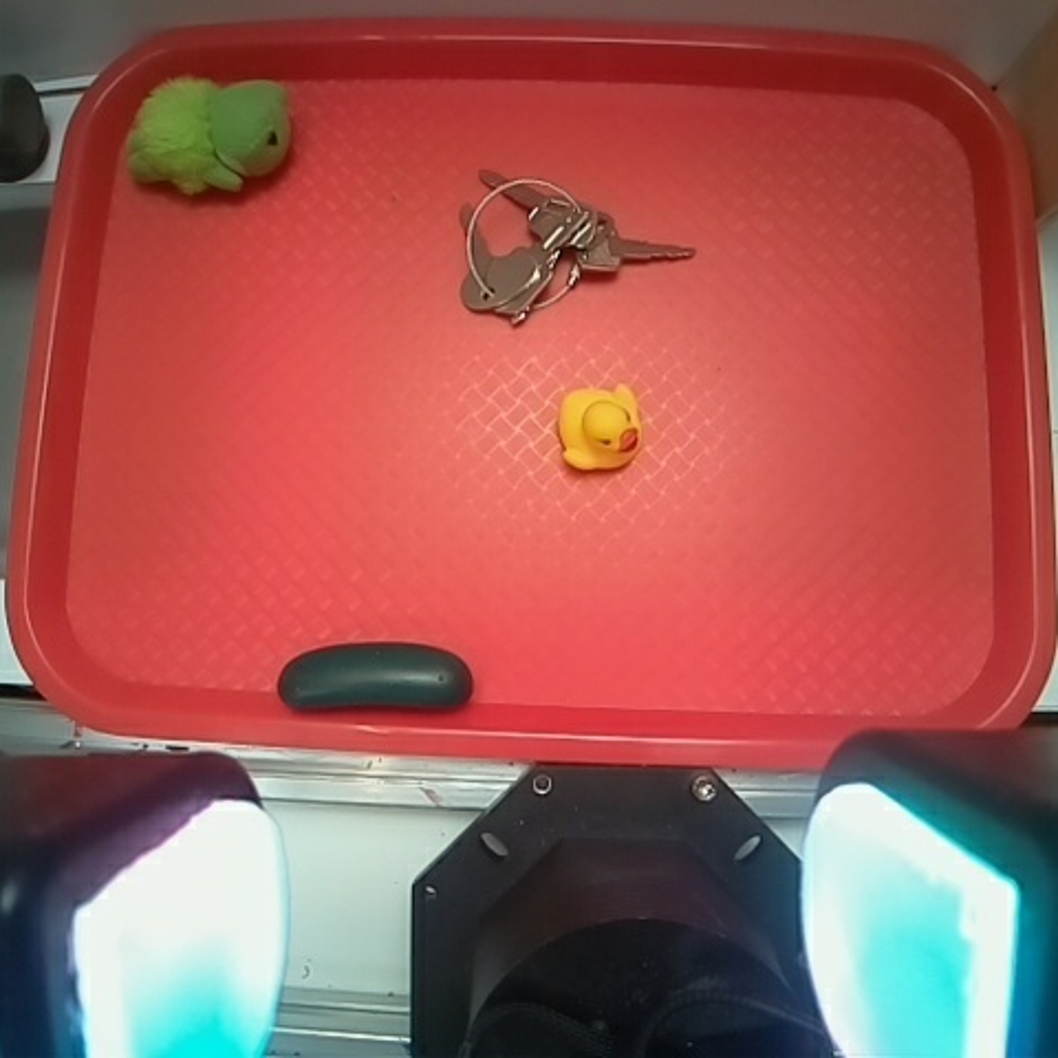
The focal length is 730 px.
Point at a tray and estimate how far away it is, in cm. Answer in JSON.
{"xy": [990, 441], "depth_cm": 29.3}
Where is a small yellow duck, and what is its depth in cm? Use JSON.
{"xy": [598, 426], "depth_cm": 28.0}
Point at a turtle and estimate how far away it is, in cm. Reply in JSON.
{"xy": [208, 133], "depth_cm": 29.5}
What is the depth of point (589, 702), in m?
0.289
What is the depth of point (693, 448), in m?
0.295
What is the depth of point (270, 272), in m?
0.308
